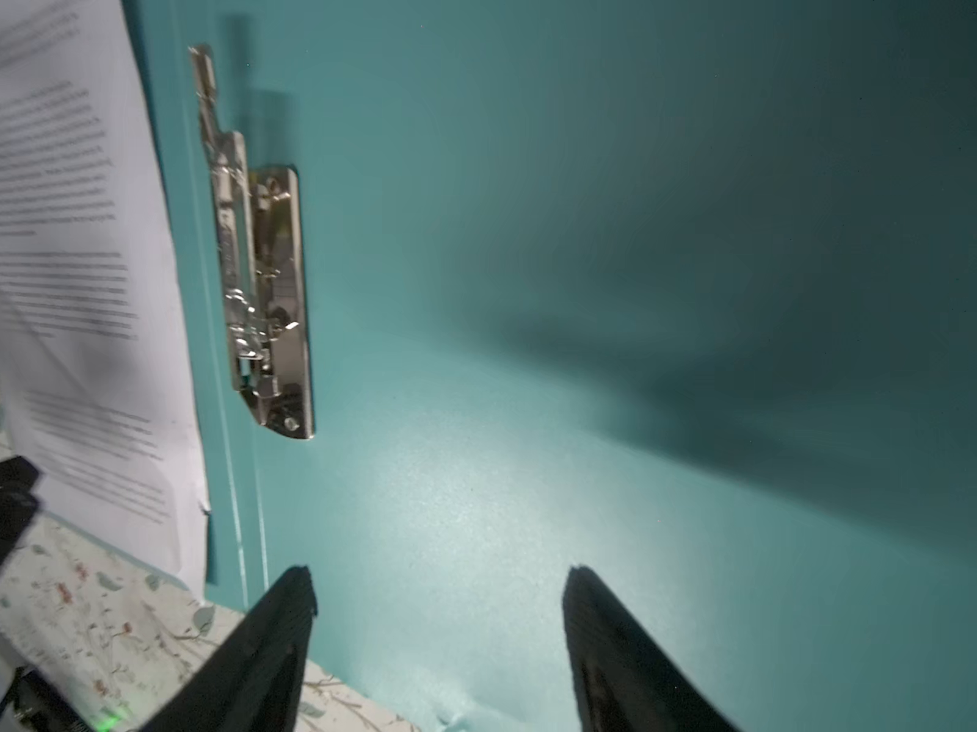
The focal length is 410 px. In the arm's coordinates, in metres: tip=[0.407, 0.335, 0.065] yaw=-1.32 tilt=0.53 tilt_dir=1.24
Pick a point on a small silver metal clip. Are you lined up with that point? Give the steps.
Small silver metal clip: pixel (254, 196)
Spot straight below the gripper: (498, 492)
Offset right in the image: about -0.094 m
Offset up in the image: about 0.093 m
Image right, in the arm's axes = (cos(yaw), sin(yaw)) = (cos(-1.32), sin(-1.32)) = (0.248, -0.969)
Image up, in the arm's axes = (-sin(yaw), cos(yaw)) = (0.969, 0.248)
Move = offset right * image right + offset up * image up = -0.094 * (0.248, -0.969) + 0.093 * (0.969, 0.248) = (0.067, 0.114) m
Goal = tip + move = (0.407, 0.335) + (0.067, 0.114) = (0.474, 0.449) m
Distance to move = sqrt(0.067^2 + 0.114^2) = 0.132 m
Lined up (within 0.02 m)? 0.132 >= 0.02, so no
